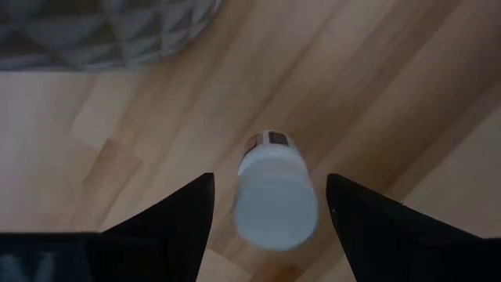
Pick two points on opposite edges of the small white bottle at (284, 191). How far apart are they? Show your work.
Real size: about 3.0 cm
Endpoints: (237, 185), (316, 196)
Size in pixels = sqrt((316 - 237)^2 + (196 - 185)^2) = 80 px
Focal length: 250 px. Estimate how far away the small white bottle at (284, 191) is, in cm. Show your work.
Distance from the camera = focal length * real size / size in pixels = 250 * 3.0 / 80 = 9.4 cm
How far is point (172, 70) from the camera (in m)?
0.148
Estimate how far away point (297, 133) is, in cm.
15.6
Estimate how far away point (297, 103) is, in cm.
15.1
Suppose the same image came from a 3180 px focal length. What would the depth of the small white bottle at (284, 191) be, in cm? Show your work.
Distance from the camera = focal length * real size / size in pixels = 3180 * 3.0 / 80 = 119.2 cm
